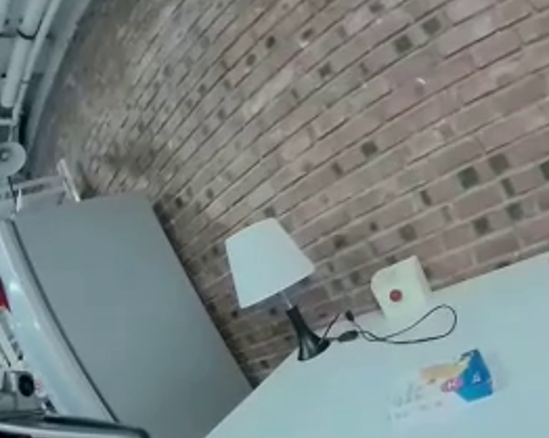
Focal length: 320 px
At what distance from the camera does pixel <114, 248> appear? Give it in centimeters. 103.8
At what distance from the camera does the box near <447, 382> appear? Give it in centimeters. 31.8
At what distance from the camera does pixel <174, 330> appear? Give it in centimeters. 104.4
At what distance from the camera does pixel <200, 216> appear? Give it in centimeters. 118.1
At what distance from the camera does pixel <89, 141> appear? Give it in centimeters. 155.2
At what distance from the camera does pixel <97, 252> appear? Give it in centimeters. 98.5
